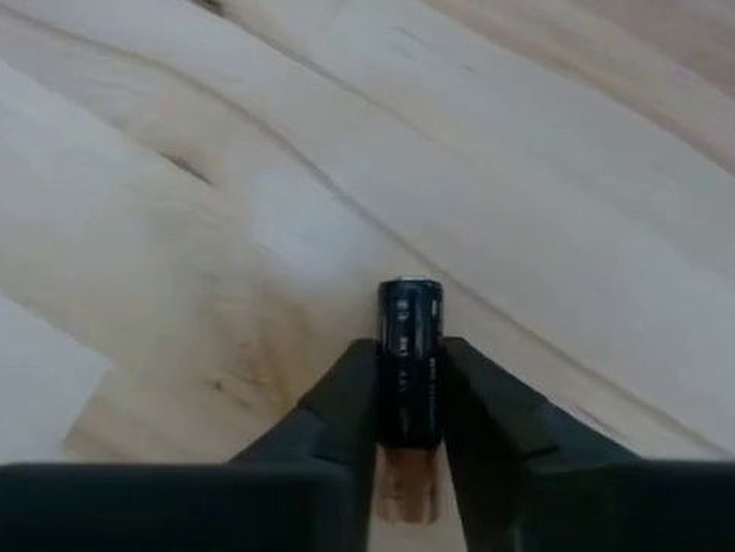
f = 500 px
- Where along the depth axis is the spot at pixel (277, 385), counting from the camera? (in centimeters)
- Around 10.6 centimeters.
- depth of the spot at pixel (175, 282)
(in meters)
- Around 0.104 meters.
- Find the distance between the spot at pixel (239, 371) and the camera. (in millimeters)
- Around 105 millimeters.
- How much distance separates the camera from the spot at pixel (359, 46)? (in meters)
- Around 0.112 meters.
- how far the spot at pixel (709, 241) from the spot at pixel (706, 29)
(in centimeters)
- Around 5.3 centimeters.
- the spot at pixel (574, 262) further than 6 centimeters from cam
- Yes.
